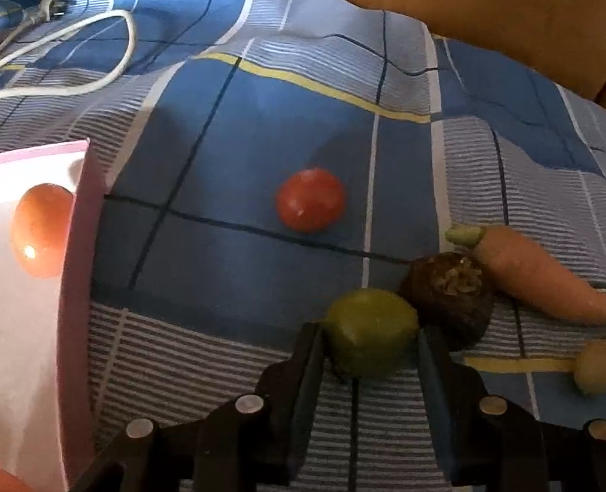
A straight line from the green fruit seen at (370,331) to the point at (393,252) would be 2.5 inches long.
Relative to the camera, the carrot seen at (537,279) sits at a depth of 5.5 inches.
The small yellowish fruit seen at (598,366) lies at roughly 4.7 inches from the camera.
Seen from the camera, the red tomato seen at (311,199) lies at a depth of 6.1 inches.
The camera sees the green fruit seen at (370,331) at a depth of 4.3 inches.
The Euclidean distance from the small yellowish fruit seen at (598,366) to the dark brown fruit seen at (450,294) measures 3.3 inches.
